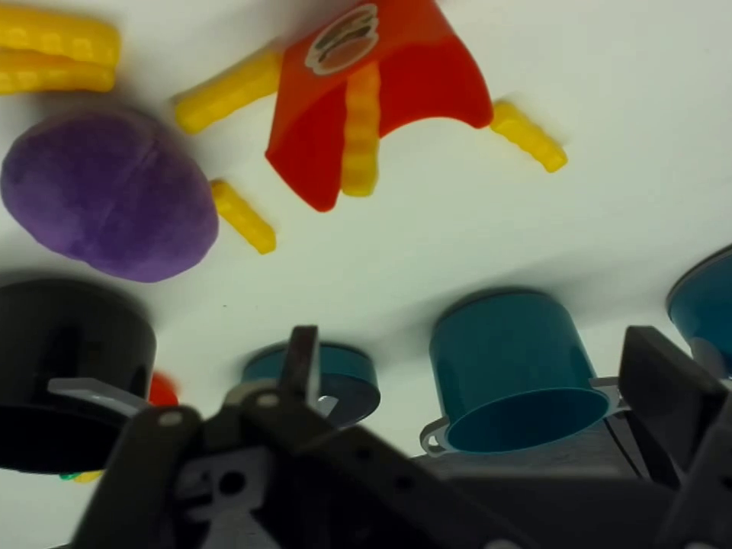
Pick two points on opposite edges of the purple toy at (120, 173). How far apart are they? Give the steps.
Real span ≈ 6.9 cm
Edges: (83, 261), (145, 115)
Apparent span = √((145 − 83)² + (261 − 115)²) = 159 px
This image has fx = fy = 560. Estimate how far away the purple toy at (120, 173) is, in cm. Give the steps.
Distance from the camera = focal length × real span / apparent span = 560 × 6.9 / 159 = 24.3 cm
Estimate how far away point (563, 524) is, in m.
0.085
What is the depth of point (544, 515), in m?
0.087
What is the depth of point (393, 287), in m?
0.388
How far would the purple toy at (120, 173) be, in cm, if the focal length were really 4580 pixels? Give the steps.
Distance from the camera = focal length × real span / apparent span = 4580 × 6.9 / 159 = 198.8 cm
